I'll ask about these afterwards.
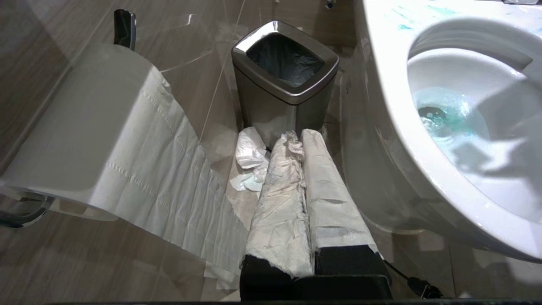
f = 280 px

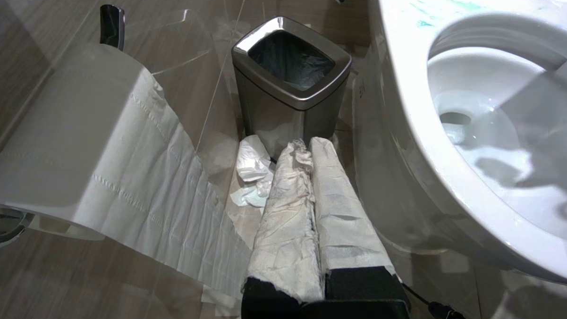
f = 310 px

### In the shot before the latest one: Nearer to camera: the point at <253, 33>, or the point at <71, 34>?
point at <71, 34>

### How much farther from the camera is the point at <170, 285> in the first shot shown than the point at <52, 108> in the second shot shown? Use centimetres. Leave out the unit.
31.6

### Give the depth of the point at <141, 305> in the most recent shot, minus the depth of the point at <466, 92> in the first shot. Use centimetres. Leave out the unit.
-19.2

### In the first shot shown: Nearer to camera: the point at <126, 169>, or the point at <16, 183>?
point at <16, 183>

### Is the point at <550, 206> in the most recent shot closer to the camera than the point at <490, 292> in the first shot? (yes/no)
yes

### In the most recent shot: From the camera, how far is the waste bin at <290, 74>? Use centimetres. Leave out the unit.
75.4

